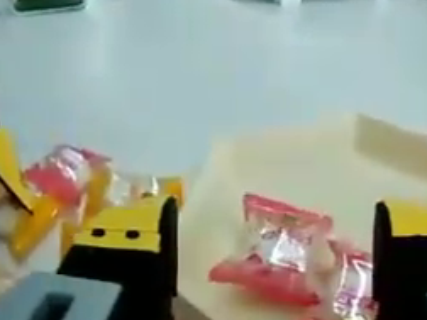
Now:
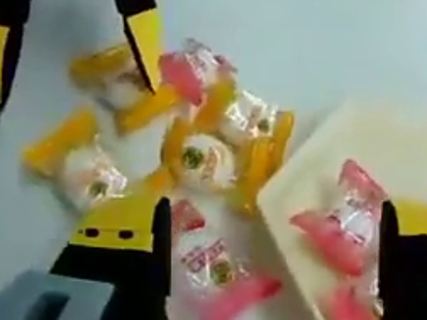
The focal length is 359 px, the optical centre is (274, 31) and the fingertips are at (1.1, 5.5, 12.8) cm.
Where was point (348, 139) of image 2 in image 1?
[233, 175]
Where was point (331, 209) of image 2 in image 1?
[247, 249]
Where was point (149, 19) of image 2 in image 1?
out of view
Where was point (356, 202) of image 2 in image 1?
[272, 232]
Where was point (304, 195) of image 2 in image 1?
[213, 248]
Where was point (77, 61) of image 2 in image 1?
out of view
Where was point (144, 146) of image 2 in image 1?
[44, 262]
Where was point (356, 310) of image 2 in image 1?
out of view
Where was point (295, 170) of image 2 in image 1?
[192, 227]
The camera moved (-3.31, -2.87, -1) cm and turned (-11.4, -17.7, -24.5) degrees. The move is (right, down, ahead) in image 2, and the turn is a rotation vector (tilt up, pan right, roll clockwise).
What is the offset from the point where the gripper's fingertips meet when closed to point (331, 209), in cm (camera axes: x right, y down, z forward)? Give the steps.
Same point in image 1: (247, 249)
Lens distortion: noticeable, but triangulation still works here
Without the rotation = (247, 249) rotated by (11.4, 17.7, 24.5) degrees = (287, 156)
Disparity in y = 156 − 209 = -53 px
Pixels from centre = 156 − 31 = 125 px
Depth = (focal length × move down − pixels from centre × move ahead) / disparity = (359 × (-2.87) − 125 × (-1)) / (-53) = (-1030.33 − (-125)) / (-53) = -905.33 / (-53) = 17.1 cm
Right of the camera ≈ 3.0 cm
Down from the camera ≈ 9.4 cm
From the fingertips = (right, down, depth) − fingertips = (3.0, 9.4, 17.1) − (1.1, 5.5, 12.8) = (1.9, 3.9, 4.3) cm
Between the fingers? no
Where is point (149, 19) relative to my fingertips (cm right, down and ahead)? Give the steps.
Same point in image 1: out of view, so can't triangulate
Estimated depth ≈ 20.2 cm
Right of the camera ≈ -7.3 cm
Down from the camera ≈ -0.7 cm
From the fingertips = (right, down, depth) − fingertips = (-7.3, -0.7, 20.2) − (1.1, 5.5, 12.8) = (-8.4, -6.2, 7.4) cm
Between the fingers? no
